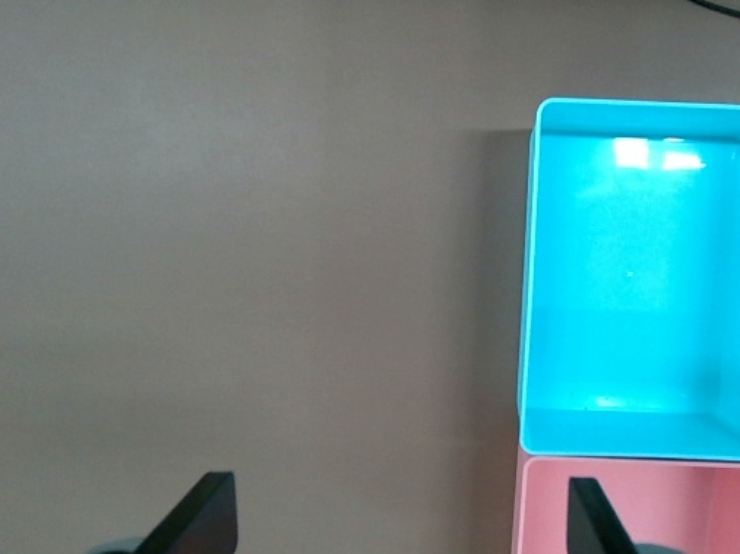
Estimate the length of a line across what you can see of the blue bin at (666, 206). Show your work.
Actual size: about 32.4 cm
Edges: (655, 457), (673, 103)
Size in pixels = sqrt((673 - 655)^2 + (457 - 103)^2) = 354 px
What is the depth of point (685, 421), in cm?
59.6
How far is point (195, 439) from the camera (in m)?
0.62
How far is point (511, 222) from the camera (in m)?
0.59
